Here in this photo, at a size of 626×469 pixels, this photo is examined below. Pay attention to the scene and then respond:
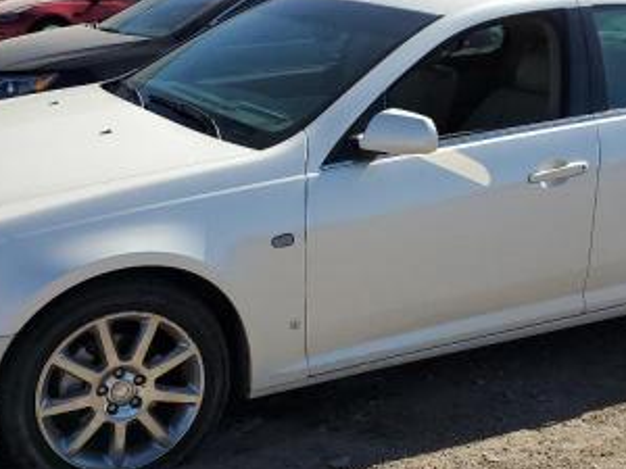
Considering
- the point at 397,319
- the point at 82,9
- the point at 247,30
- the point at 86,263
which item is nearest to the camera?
the point at 86,263

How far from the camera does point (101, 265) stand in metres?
3.64

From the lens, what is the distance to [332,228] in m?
4.02

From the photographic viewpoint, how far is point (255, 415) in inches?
176

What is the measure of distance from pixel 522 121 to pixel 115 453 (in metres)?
1.95

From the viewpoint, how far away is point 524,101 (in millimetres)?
4585

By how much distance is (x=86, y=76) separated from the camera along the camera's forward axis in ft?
27.5

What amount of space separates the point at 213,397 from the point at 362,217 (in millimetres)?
787

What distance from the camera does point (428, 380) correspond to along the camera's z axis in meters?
4.81

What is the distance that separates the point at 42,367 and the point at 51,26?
11673 mm

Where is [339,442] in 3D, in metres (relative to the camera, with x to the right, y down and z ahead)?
(0.09, 0.75, 4.25)

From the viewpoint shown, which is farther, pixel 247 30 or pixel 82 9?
pixel 82 9

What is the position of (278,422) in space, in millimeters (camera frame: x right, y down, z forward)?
(-128, 700, 4421)

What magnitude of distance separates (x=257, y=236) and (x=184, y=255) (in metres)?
0.27

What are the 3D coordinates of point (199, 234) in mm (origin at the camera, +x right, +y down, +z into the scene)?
(-362, 0, 3797)

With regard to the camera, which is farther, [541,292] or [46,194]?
[541,292]

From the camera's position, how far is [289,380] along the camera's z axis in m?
4.13

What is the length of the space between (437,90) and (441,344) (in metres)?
0.94

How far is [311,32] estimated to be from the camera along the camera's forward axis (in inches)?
189

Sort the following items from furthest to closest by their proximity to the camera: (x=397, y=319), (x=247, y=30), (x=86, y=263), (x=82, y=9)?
(x=82, y=9)
(x=247, y=30)
(x=397, y=319)
(x=86, y=263)

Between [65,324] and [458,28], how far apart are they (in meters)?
1.85

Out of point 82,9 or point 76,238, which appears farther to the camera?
point 82,9

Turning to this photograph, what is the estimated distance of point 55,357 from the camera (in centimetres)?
368
